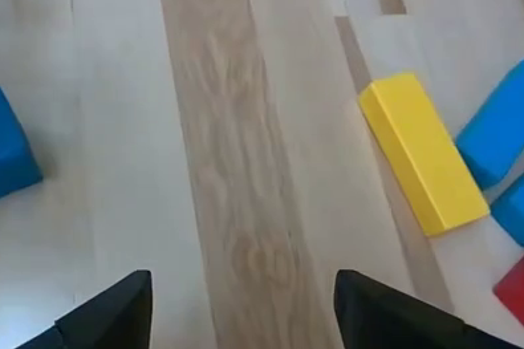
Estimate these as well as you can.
<question>If the yellow block at (x=407, y=128) got shoved toward the narrow blue rectangular block at (x=496, y=134), would it move to the right from the camera's view? Answer in JSON.</question>
<answer>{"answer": "yes"}</answer>
<question>From the camera's view, can you rule out the narrow blue rectangular block at (x=496, y=134) being to the right of the yellow block at (x=407, y=128)? Answer in JSON.</question>
<answer>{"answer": "no"}</answer>
